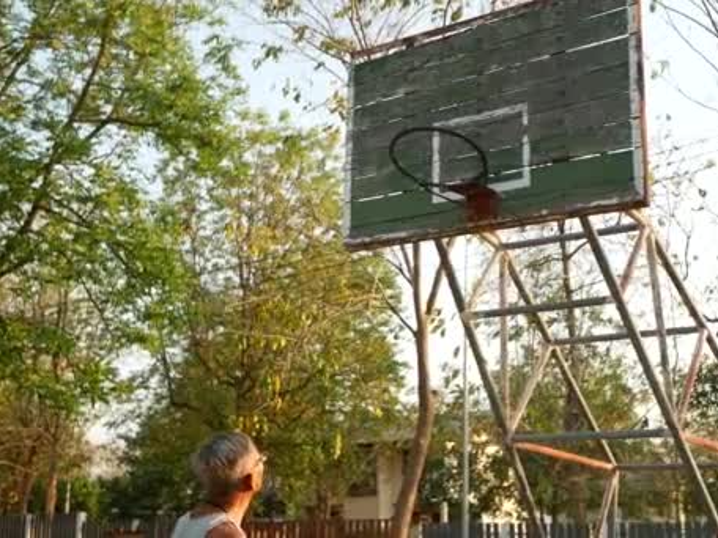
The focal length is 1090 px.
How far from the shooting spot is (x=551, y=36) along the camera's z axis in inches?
301

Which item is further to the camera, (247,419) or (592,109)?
(247,419)

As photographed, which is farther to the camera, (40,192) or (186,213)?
(186,213)

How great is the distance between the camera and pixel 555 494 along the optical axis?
2622 centimetres

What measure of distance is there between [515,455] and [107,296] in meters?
7.25

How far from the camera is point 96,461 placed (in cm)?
3492

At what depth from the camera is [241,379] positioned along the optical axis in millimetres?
21105

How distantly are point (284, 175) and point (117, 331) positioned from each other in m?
6.53

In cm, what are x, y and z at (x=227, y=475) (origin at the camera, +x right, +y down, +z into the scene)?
(-39, 62, 328)

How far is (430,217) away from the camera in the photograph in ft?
25.1

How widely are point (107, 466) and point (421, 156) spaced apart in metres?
30.9

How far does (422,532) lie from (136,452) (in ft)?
69.4

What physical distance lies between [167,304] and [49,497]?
18628 millimetres

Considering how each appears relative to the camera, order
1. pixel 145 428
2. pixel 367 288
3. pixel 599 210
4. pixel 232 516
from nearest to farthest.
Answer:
pixel 232 516
pixel 599 210
pixel 367 288
pixel 145 428

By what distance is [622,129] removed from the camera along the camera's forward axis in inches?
273

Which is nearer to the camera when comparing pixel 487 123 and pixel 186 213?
pixel 487 123

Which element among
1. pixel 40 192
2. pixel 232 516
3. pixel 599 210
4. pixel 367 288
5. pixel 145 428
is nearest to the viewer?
pixel 232 516

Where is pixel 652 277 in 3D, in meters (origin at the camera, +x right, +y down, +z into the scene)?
(1.92, 0.06, 7.04)

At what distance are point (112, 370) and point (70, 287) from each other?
1.46m

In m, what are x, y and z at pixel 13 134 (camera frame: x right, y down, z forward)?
(-4.16, -1.62, 13.26)

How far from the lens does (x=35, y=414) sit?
101 ft

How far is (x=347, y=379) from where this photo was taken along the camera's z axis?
71.6 feet

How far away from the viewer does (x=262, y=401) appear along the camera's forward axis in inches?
817
